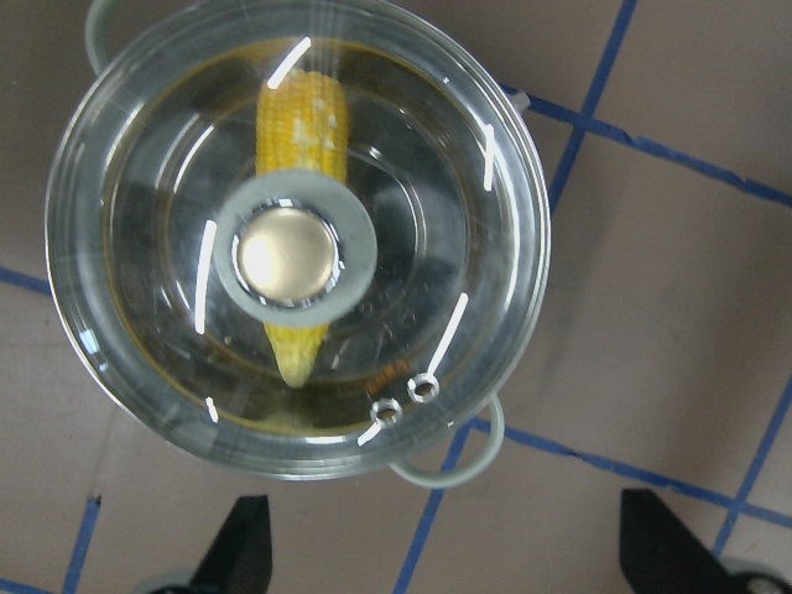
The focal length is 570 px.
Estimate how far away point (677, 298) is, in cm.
43.0
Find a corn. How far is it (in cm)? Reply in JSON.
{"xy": [301, 116], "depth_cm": 29.9}
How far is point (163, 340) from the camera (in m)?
0.318
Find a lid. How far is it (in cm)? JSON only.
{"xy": [298, 228], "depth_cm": 21.7}
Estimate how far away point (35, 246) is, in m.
0.396
